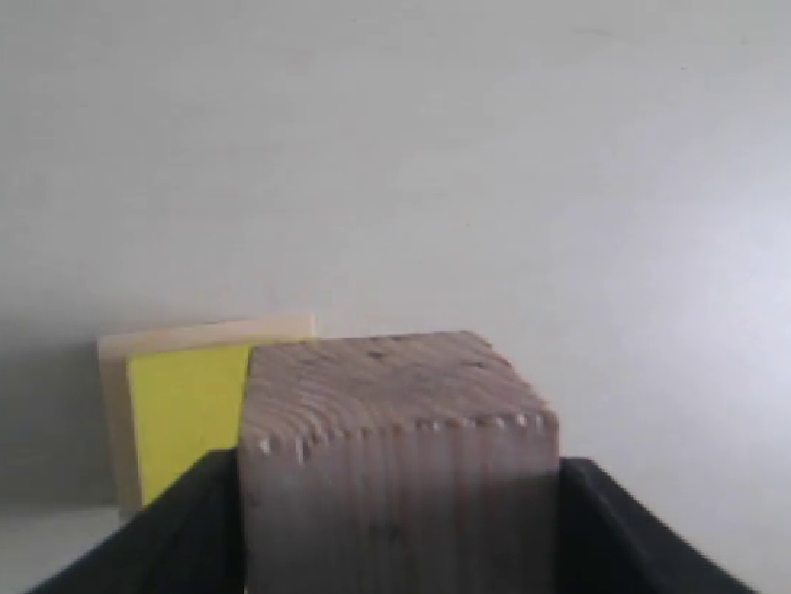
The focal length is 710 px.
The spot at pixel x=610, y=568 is 27.9 cm above the work surface.
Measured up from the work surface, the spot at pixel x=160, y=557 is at 26.9 cm.
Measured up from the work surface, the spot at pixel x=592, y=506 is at 27.3 cm.
